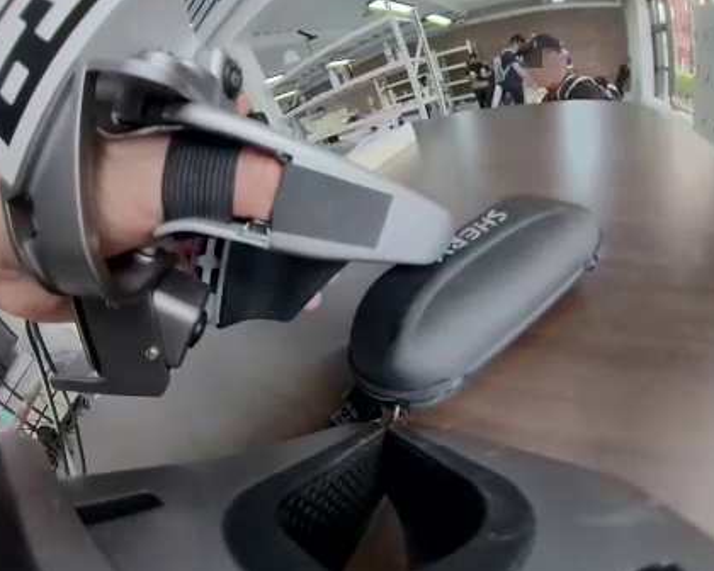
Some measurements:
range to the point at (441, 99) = 234 cm
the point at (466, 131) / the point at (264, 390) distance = 61 cm
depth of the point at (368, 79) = 218 cm
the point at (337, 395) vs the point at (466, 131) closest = The point at (337, 395)
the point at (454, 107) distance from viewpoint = 618 cm
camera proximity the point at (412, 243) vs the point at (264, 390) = The point at (412, 243)
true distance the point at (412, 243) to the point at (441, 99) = 311 cm
